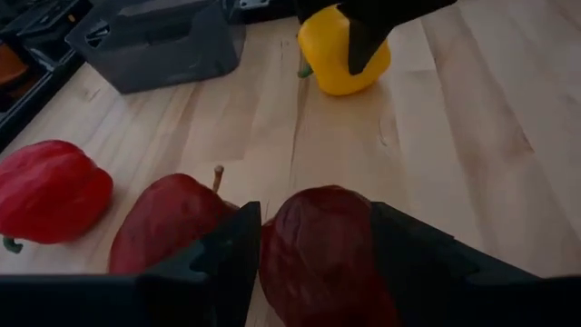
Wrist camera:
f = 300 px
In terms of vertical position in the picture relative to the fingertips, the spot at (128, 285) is further down.
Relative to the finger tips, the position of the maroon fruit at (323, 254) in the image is lower.
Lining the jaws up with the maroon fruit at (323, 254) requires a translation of 4 mm to the right and 26 mm down.
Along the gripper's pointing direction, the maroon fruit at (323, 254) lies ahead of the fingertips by 13 mm.
